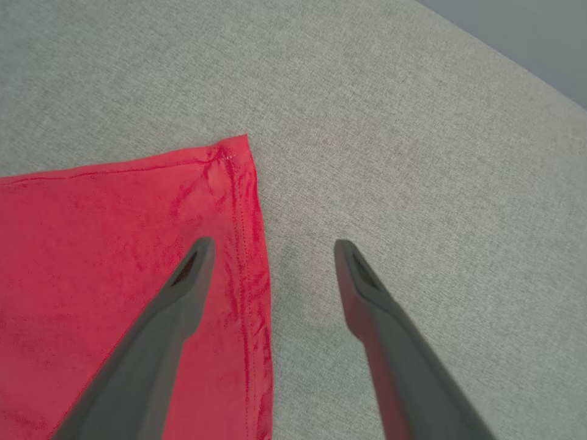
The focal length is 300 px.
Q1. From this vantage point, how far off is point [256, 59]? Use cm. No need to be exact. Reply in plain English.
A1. The range from the camera to point [256, 59] is 20 centimeters.

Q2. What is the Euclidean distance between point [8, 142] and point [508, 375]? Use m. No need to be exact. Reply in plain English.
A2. The real-world distance between point [8, 142] and point [508, 375] is approximately 0.36 meters.

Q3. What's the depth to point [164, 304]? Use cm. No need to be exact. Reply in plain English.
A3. Point [164, 304] lies at roughly 7 centimeters from the camera.

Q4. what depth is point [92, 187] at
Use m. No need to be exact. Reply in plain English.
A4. The camera is separated from point [92, 187] by 0.17 meters.

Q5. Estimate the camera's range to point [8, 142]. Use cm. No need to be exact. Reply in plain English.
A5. Relative to the camera, point [8, 142] sits at a depth of 17 centimeters.

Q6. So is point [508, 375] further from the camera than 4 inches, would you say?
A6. yes

